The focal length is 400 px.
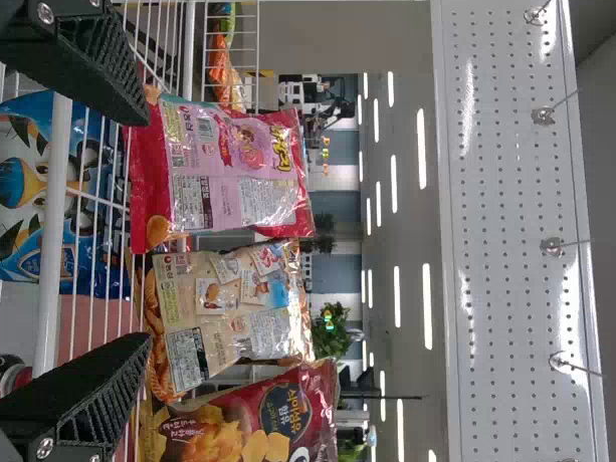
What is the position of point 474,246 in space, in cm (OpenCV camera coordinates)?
(21.5, 2.0, 50.8)

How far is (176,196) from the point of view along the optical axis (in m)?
0.39

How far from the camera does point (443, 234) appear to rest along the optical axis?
1.679 ft

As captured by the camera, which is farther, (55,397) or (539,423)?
(539,423)

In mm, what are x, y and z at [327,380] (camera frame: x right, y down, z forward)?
(24, 187, 496)

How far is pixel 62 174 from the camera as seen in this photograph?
268 mm

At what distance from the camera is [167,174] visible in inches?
15.34

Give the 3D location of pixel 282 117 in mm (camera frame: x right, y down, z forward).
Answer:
(-34, -153, 530)

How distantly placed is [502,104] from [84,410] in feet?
1.89

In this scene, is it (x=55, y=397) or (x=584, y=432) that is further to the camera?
(x=584, y=432)

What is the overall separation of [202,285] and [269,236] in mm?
108

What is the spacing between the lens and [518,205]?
512mm

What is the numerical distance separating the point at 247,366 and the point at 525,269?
1.212 feet

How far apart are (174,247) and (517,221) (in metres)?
0.43

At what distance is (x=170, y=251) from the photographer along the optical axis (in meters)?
0.45

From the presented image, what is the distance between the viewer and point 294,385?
472 mm

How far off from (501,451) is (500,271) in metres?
0.22

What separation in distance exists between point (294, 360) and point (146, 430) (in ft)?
0.58

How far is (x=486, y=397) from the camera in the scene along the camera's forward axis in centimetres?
48.7

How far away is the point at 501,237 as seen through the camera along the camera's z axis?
1.668 feet
